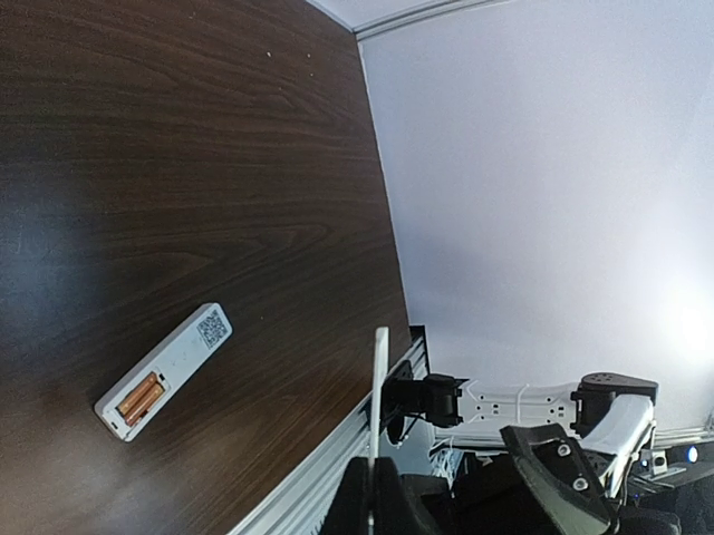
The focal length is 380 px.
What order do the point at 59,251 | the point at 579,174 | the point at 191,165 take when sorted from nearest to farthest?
the point at 59,251, the point at 191,165, the point at 579,174

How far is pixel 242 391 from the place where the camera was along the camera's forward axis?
36.7 cm

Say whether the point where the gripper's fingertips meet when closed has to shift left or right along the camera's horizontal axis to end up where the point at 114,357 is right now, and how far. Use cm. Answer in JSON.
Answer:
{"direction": "left", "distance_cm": 20.0}

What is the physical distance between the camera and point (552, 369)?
0.741 metres

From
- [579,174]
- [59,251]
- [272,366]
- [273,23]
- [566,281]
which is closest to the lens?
[59,251]

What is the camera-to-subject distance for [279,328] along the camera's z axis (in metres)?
0.433

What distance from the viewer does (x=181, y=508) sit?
27.1 cm

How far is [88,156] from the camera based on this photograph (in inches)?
9.17

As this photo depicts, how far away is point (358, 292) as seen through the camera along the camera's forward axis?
2.022ft

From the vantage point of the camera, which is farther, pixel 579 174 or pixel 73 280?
pixel 579 174

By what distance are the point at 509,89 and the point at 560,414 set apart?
2.012 ft

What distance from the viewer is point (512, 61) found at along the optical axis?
646mm

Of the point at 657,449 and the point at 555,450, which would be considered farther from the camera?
the point at 657,449

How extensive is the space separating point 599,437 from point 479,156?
588mm

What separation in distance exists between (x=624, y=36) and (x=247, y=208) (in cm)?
78.8

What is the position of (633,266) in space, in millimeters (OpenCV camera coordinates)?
(538, -23, 627)

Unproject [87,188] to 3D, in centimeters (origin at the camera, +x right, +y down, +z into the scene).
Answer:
(-21.9, -7.0, 23.4)

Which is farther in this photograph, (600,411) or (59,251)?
(600,411)

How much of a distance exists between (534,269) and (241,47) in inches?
25.96

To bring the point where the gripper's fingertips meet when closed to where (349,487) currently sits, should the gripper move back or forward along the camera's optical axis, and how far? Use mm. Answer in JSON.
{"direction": "back", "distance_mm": 18}

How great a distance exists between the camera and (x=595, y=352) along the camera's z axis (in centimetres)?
69.2

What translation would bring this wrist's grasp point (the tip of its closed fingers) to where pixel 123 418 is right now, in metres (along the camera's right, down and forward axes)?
(-0.183, 0.052, 0.134)

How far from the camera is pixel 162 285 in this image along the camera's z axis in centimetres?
29.7

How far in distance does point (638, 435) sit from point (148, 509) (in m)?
0.493

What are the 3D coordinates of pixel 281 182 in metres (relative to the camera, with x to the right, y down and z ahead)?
(-0.108, -0.122, 0.459)

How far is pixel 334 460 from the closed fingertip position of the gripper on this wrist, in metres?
0.456

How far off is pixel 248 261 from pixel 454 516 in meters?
0.324
